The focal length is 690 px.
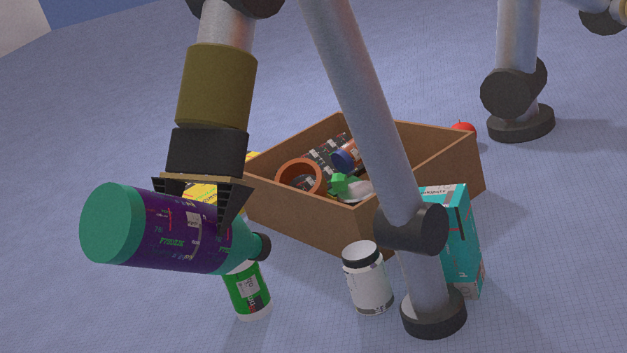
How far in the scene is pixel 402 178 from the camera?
0.855 m

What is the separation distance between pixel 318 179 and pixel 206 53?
0.714 meters

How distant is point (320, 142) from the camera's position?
5.028 feet

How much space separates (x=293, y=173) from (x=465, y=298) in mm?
501

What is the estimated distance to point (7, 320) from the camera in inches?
53.49

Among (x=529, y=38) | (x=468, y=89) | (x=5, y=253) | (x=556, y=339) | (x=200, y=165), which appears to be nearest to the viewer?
(x=200, y=165)

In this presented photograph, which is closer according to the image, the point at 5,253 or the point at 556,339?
the point at 556,339

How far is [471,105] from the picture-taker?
168.5 centimetres

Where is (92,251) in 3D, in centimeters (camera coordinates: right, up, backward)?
(-18.4, -6.2, -56.9)

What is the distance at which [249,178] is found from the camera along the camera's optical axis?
1.359 metres

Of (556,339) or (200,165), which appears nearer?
(200,165)

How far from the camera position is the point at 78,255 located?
5.069 ft

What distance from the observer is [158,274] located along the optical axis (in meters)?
1.351

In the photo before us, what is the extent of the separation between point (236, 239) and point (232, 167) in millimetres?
72

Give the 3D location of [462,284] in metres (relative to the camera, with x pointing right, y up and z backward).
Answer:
(0.216, -0.157, -0.995)

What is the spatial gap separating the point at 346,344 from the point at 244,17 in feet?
1.749

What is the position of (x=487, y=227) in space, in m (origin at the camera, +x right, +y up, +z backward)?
(0.296, -0.086, -1.167)

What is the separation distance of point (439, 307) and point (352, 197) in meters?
0.418

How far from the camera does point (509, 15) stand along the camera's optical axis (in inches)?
52.24

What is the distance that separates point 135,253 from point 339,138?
37.81 inches

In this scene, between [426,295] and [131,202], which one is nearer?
[131,202]

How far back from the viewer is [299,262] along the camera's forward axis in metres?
1.237

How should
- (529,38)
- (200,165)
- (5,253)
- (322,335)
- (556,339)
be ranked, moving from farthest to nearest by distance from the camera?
(5,253) → (529,38) → (322,335) → (556,339) → (200,165)
